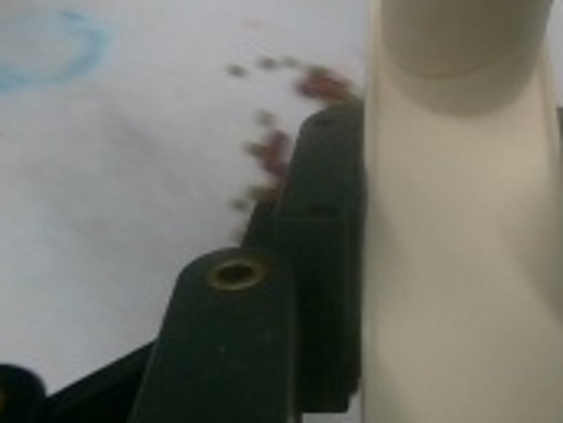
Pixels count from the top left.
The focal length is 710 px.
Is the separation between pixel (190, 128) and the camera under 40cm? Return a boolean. True
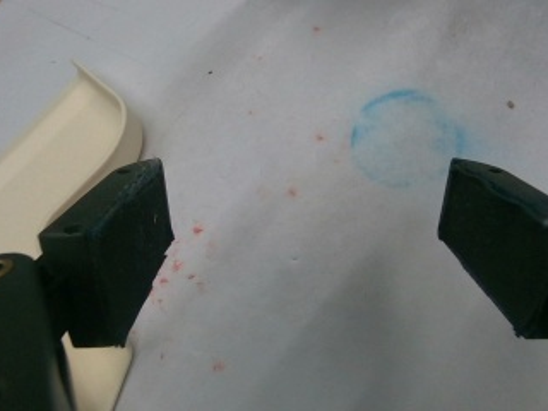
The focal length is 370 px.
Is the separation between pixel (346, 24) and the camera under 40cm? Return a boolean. True
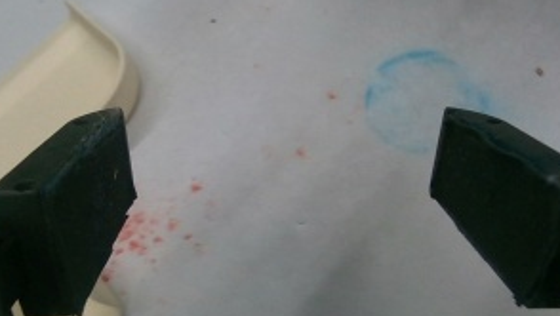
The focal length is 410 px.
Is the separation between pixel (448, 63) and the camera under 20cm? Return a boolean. True
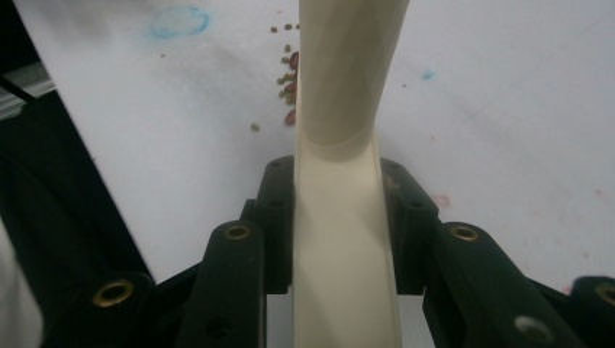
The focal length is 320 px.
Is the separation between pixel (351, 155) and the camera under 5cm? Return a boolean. False
